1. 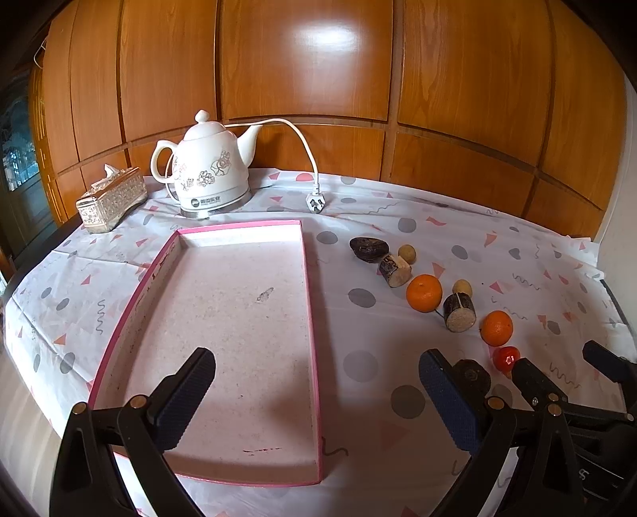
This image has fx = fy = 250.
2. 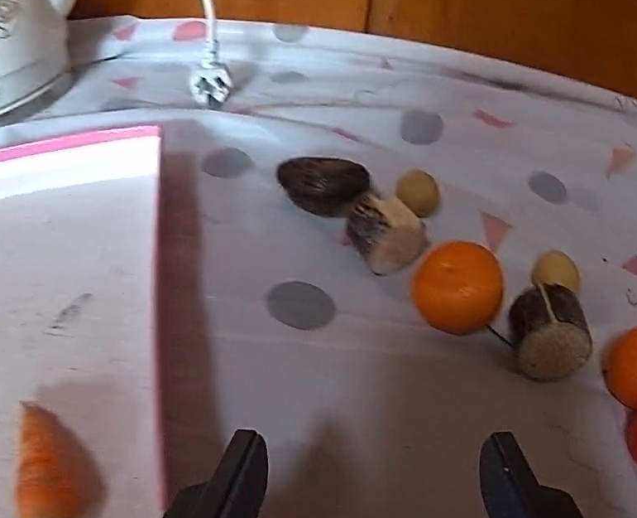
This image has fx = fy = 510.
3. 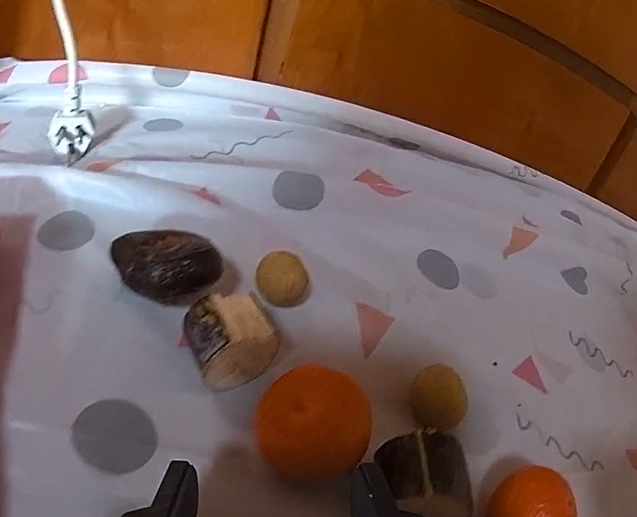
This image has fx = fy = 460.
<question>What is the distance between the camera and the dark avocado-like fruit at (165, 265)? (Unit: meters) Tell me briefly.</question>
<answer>Looks like 0.175 metres.</answer>
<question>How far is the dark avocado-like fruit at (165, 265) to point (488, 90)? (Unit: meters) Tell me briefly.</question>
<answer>About 0.363 metres, straight-line.</answer>
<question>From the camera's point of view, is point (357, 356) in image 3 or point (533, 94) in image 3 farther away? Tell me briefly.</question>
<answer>Looks like point (533, 94) in image 3.</answer>
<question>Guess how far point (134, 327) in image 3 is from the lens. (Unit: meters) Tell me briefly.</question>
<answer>About 0.174 metres.</answer>
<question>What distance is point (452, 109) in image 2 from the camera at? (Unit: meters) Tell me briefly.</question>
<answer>Around 0.388 metres.</answer>
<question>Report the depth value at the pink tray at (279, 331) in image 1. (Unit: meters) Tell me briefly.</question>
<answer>Looks like 0.219 metres.</answer>
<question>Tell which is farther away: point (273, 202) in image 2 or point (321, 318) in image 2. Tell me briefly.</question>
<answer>Point (273, 202) in image 2 is more distant.</answer>
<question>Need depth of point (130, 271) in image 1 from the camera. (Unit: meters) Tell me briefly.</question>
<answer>About 0.286 metres from the camera.</answer>
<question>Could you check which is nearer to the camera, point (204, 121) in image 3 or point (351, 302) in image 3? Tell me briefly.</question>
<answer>Point (351, 302) in image 3.</answer>
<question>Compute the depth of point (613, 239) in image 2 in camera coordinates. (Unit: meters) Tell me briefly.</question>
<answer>About 0.297 metres.</answer>
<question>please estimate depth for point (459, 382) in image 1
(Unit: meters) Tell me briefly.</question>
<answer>Maybe 0.073 metres.</answer>
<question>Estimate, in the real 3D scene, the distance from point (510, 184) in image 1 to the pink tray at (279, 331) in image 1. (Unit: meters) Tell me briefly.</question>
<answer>Around 0.587 metres.</answer>
